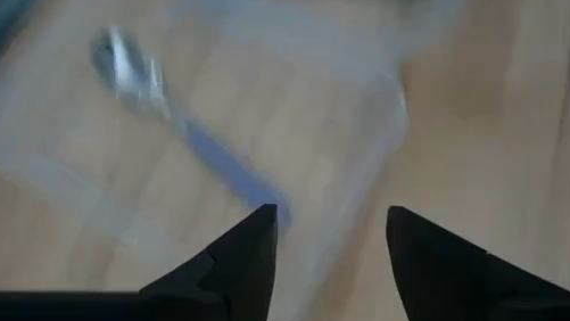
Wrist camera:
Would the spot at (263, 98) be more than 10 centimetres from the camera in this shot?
Yes.
